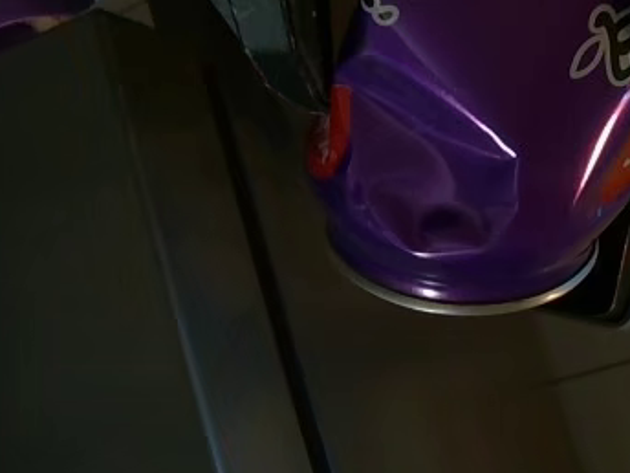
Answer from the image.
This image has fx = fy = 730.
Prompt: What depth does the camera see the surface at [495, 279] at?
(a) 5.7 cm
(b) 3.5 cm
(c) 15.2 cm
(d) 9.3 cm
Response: (d) 9.3 cm

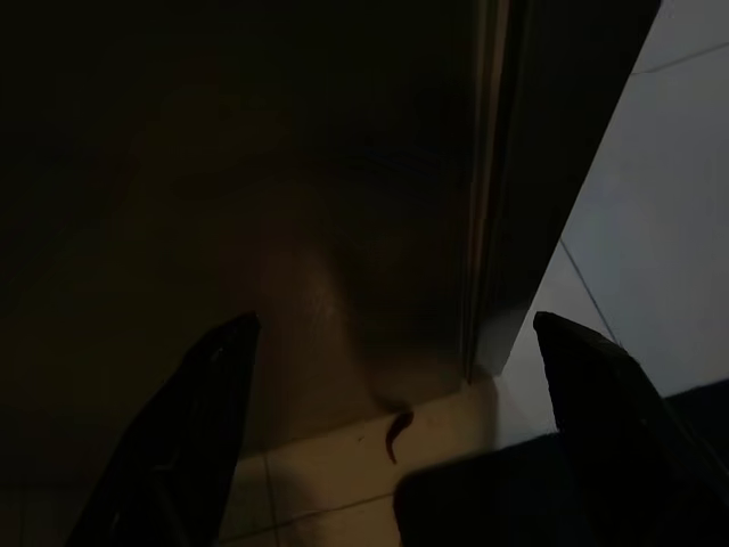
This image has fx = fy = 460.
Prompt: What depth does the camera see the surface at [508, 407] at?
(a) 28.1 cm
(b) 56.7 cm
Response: (b) 56.7 cm

